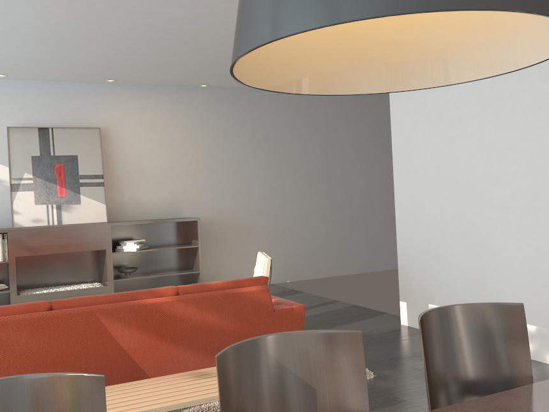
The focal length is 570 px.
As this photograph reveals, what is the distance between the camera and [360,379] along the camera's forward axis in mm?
1732

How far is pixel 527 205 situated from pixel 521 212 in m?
0.08

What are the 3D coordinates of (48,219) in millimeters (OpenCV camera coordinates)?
(-2965, 173, 7369)

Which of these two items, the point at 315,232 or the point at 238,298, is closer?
the point at 238,298

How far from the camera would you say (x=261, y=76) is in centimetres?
114

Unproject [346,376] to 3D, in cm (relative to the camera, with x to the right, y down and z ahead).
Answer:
(22, 52, 175)

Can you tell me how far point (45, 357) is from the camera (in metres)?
3.21

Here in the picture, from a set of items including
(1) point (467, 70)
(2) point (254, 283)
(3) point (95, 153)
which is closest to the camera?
(1) point (467, 70)

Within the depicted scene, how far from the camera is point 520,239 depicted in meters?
4.67

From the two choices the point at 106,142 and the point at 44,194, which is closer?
the point at 44,194

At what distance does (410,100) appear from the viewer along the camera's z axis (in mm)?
5735

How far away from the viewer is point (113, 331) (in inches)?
132

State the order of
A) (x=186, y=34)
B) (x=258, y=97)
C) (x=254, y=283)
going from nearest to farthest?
(x=254, y=283) < (x=186, y=34) < (x=258, y=97)

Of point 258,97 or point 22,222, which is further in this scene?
point 258,97

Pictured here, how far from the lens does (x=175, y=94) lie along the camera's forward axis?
854 cm

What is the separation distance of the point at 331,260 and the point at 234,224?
1.92 m

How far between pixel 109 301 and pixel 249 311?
0.91 m

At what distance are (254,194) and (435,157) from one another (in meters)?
4.12

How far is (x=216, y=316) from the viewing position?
3.66 meters

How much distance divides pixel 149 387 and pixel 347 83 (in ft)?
8.10

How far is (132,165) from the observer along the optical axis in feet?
27.0

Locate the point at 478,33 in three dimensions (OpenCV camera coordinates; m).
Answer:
(0.41, -0.35, 1.15)

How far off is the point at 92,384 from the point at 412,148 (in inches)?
190
